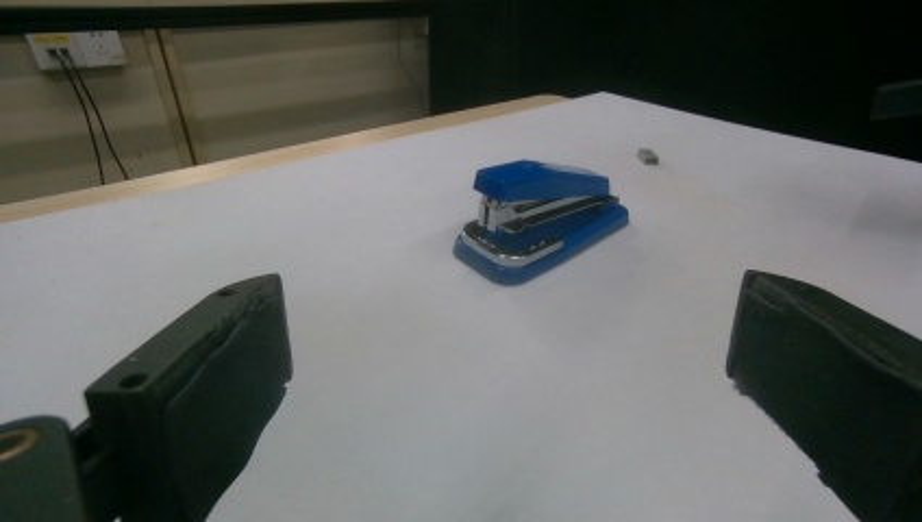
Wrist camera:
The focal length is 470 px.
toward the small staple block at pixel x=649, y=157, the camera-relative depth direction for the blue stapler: farther
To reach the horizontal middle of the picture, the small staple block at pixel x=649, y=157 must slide left.
